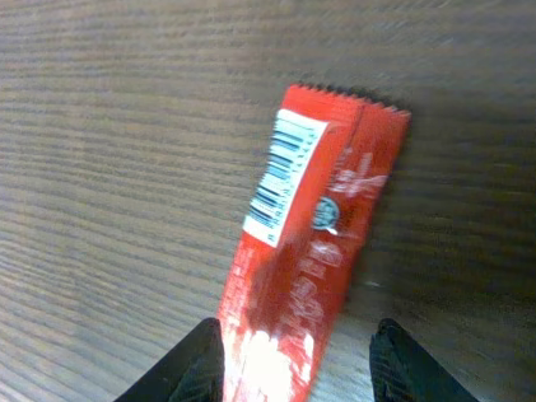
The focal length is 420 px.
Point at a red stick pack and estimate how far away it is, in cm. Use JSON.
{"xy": [336, 140], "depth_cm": 9.8}
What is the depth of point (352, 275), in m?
0.104
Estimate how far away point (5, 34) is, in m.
0.163
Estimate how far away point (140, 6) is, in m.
0.131
